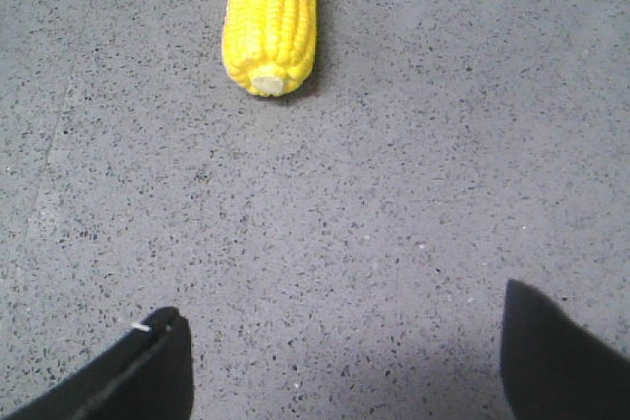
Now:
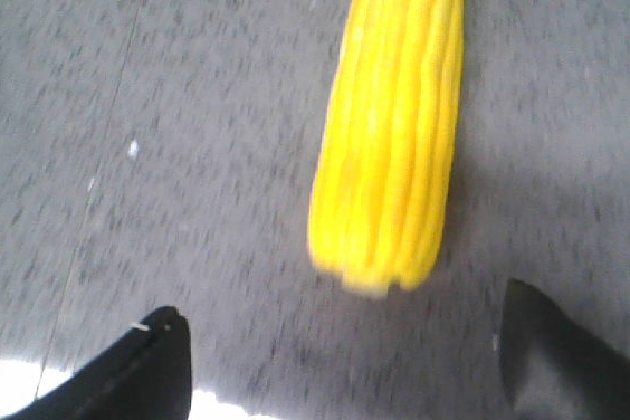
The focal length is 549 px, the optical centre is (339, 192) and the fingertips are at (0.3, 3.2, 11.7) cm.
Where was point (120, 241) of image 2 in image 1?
[92, 108]
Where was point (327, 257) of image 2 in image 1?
[235, 61]
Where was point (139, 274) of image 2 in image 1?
[108, 122]
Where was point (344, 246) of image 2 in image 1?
[243, 45]
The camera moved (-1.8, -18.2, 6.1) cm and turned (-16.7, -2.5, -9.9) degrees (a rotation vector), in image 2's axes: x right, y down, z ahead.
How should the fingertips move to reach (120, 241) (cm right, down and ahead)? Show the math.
Match in image 1: (92, 108)
Lens distortion: small
Corrected for the turn = (92, 108) rotated by (16.7, 2.5, 9.9) degrees = (130, -109)
Disparity in y = -109 − 241 = -350 px
Pixels from centre = -109 − 192 = -301 px
Depth = (focal length × move down − pixels from centre × move ahead) / disparity = (549 × (-18.2) − (-301) × 6.1) / (-350) = (-9991.8 − (-1836.1)) / (-350) = -8155.7 / (-350) = 23.3 cm
Right of the camera = (x − centre x) × depth / focal length = (120 − 339) × 23.3 / 549 = -9.3 cm
Down from the camera = (y − centre y) × depth / focal length = (241 − 192) × 23.3 / 549 = 2.1 cm
From the fingertips = (right, down, depth) − fingertips = (-9.3, 2.1, 23.3) − (0.3, 3.2, 11.7) = (-9.6, -1.1, 11.6) cm
Between the fingers? no
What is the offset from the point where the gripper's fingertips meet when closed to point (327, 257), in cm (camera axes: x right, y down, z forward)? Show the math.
Match in image 1: (235, 61)
Lens distortion: small
Corrected for the turn = (235, 61) rotated by (16.7, 2.5, 9.9) degrees = (290, -141)
Disparity in y = -141 − 257 = -398 px
Pixels from centre = -141 − 192 = -333 px
Depth = (focal length × move down − pixels from centre × move ahead) / disparity = (549 × (-18.2) − (-333) × 6.1) / (-398) = (-9991.8 − (-2031.3)) / (-398) = -7960.5 / (-398) = 20.0 cm
Right of the camera = (x − centre x) × depth / focal length = (327 − 339) × 20.0 / 549 = -0.4 cm
Down from the camera = (y − centre y) × depth / focal length = (257 − 192) × 20.0 / 549 = 2.4 cm
From the fingertips = (right, down, depth) − fingertips = (-0.4, 2.4, 20.0) − (0.3, 3.2, 11.7) = (-0.7, -0.8, 8.3) cm
Between the fingers? no
